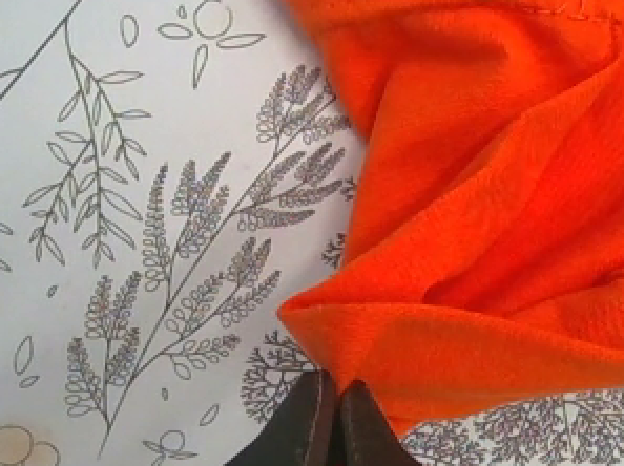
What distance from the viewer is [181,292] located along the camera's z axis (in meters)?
0.190

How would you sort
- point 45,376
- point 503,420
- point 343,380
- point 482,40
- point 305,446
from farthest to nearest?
point 503,420 > point 45,376 > point 482,40 > point 343,380 > point 305,446

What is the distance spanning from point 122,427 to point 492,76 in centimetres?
11.4

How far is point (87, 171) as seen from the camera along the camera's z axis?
182 millimetres

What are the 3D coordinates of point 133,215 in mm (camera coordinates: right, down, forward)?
(-39, -4, 185)

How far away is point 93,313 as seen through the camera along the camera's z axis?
18.7 cm

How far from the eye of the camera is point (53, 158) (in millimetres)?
180

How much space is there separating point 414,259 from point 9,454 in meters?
0.107

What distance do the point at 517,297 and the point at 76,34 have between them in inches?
4.17

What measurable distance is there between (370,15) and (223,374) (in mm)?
88

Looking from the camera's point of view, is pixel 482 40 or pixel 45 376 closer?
pixel 482 40

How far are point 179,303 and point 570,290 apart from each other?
0.087 metres

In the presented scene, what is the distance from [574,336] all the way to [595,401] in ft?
0.233

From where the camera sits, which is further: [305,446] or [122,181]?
[122,181]

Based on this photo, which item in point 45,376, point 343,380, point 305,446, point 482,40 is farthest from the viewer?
point 45,376

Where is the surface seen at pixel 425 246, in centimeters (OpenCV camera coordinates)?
(2.1, 0.3, 15.2)

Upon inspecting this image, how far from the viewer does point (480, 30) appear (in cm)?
16.5

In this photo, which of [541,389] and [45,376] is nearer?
[541,389]

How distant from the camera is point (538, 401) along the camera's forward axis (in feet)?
0.691

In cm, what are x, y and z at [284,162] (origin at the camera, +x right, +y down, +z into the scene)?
(-0.6, -1.6, 18.9)

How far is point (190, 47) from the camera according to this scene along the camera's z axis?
182 mm

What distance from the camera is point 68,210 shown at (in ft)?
0.599

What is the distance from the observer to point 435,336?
5.69 inches
